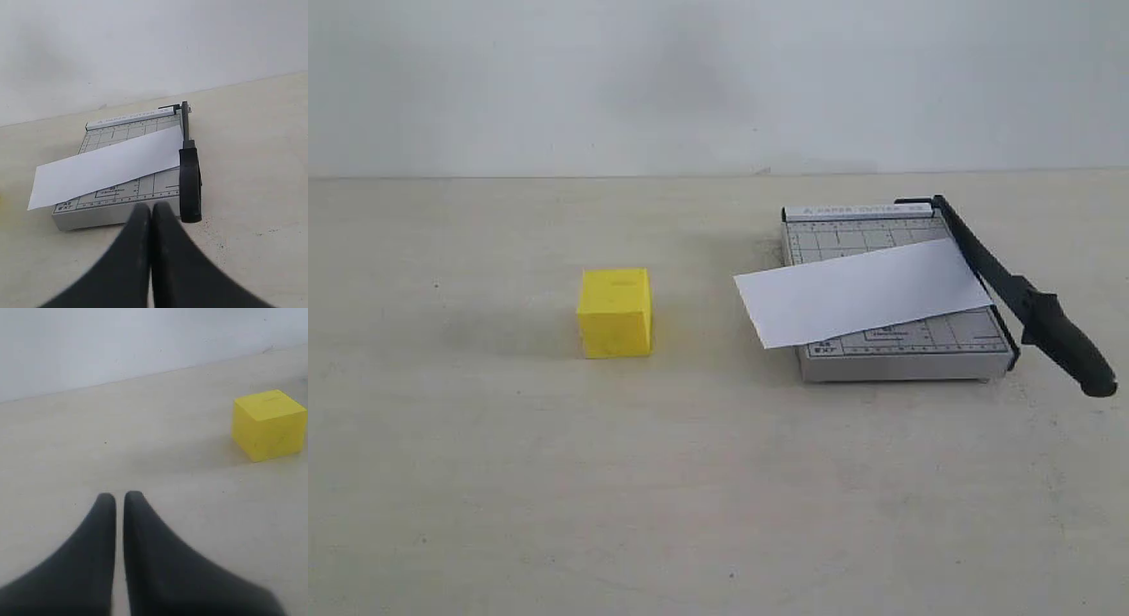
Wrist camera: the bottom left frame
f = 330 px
For the yellow cube at x=268, y=424, is its width over 70 millimetres? Answer yes or no. Yes.
